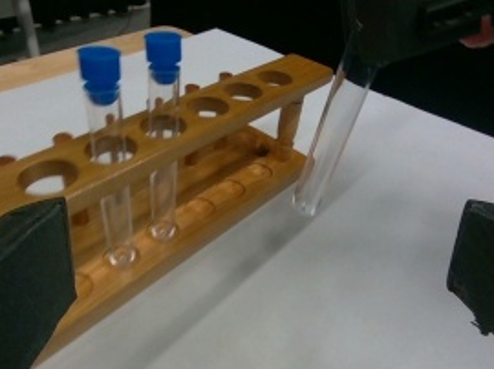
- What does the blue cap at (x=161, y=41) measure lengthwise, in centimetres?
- ~2.1 cm.
